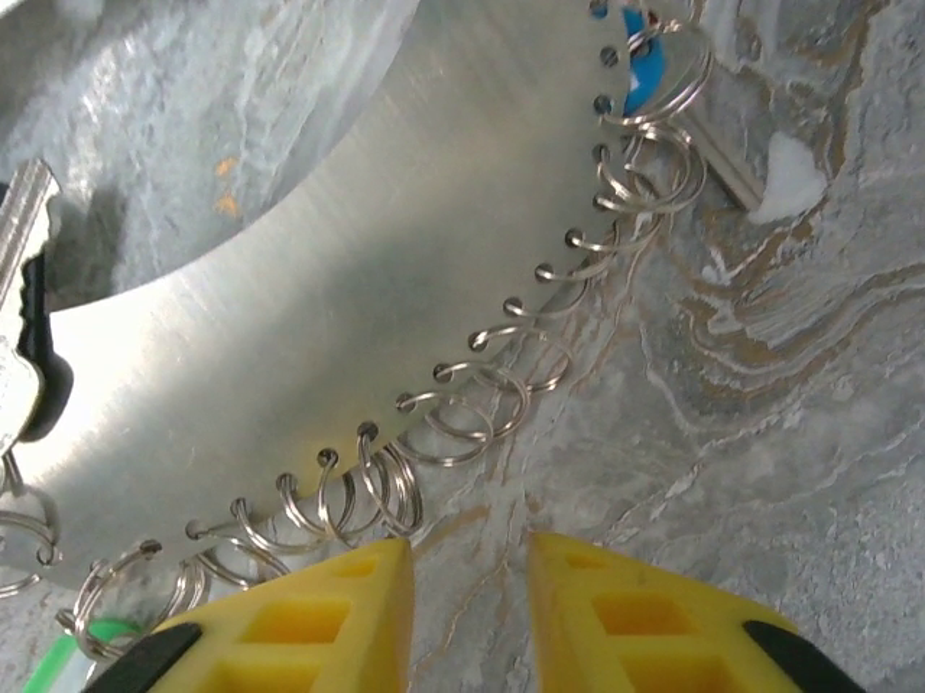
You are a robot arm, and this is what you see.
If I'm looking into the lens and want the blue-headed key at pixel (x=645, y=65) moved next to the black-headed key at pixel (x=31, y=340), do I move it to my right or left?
right

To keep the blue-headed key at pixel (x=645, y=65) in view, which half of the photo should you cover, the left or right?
left

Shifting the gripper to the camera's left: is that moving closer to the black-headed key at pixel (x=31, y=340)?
yes

